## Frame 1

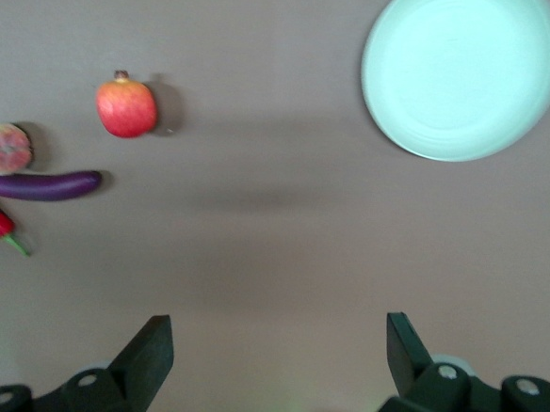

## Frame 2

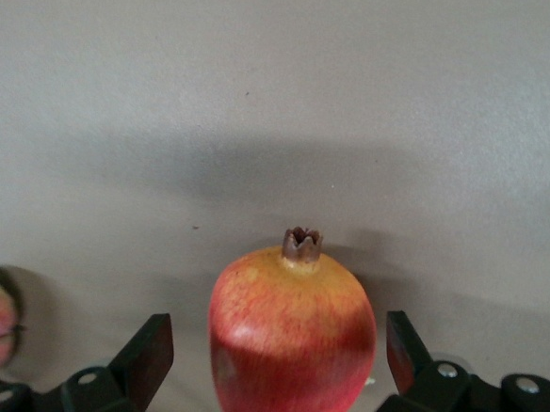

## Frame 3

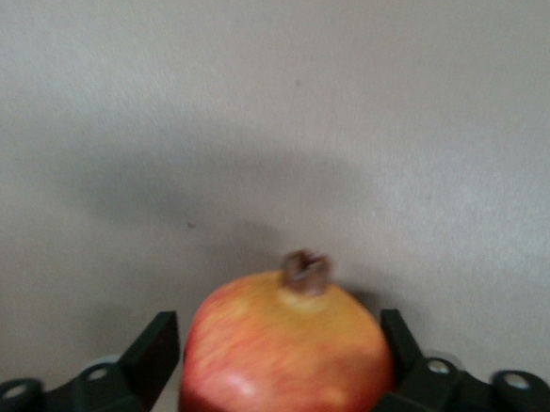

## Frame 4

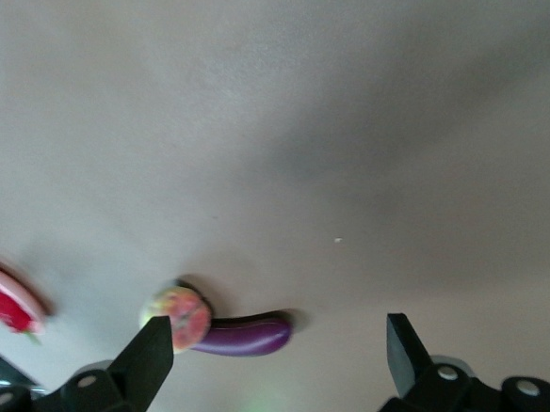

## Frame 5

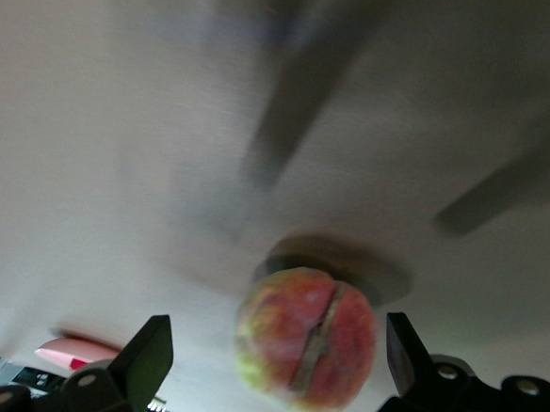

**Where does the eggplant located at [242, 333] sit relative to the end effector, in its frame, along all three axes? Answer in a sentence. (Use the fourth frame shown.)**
For the tool tip to get to the eggplant located at [242, 333], move it 2.3 inches to the left, 5.4 inches down and 9.5 inches forward.

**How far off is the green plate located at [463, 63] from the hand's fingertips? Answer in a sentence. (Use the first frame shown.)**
From the fingertips, the distance to the green plate located at [463, 63] comes to 16.4 inches.

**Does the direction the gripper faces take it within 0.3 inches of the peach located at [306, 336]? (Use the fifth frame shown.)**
no

